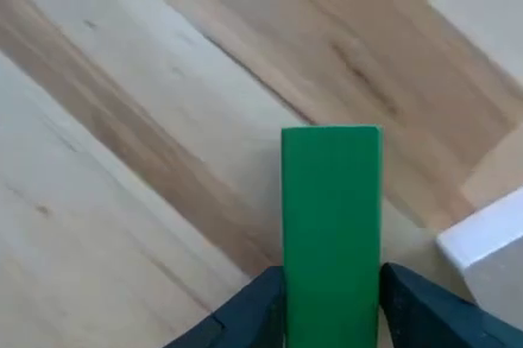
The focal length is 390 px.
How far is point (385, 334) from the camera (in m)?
0.10
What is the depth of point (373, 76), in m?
0.09
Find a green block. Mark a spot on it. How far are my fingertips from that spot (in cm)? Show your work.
Where the fingertips would meet: at (343, 281), depth: about 10.9 cm
Green block: at (331, 153), depth: about 8.5 cm
Forward = object depth - fingertip depth = 8.5 - 10.9 = -2.4 cm
Right of the fingertips: about -0.5 cm
Down from the fingertips: about -3.2 cm
Distance = sqrt(forward^2 + right^2 + down^2) = sqrt((-2.4)^2 + (-0.5)^2 + (-3.2)^2) = 4.0 cm
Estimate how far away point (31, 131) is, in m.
0.10
